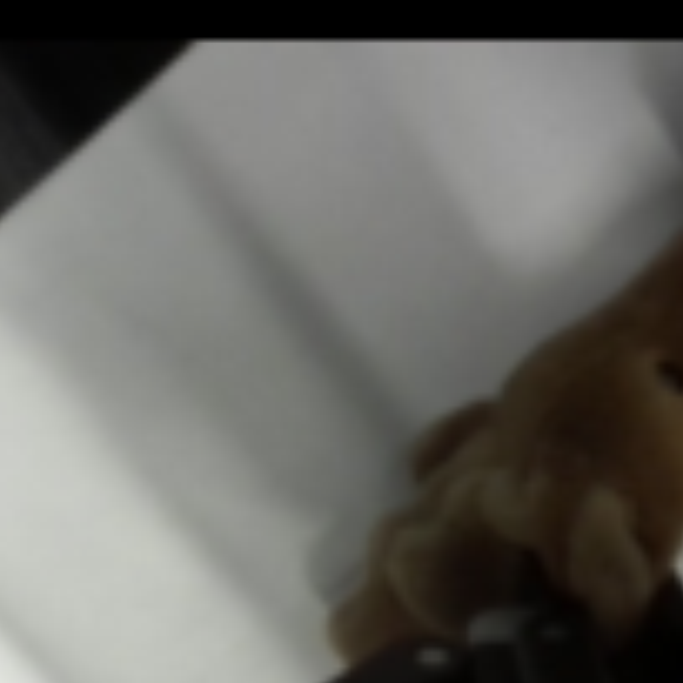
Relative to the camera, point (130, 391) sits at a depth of 18 cm.
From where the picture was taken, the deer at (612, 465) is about 12 cm away.
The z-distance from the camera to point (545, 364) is 14 cm.
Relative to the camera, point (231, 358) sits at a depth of 18 cm.
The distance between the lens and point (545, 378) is 13 cm.
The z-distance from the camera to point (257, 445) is 18 cm.
